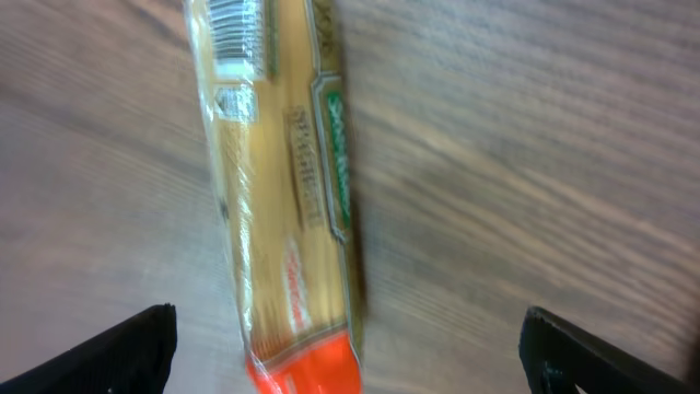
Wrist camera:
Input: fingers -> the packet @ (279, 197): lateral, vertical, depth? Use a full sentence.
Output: Measured from the fingertips in the gripper frame, the packet @ (279, 197) lies 2.7 cm to the left, 1.1 cm up and 5.8 cm forward.
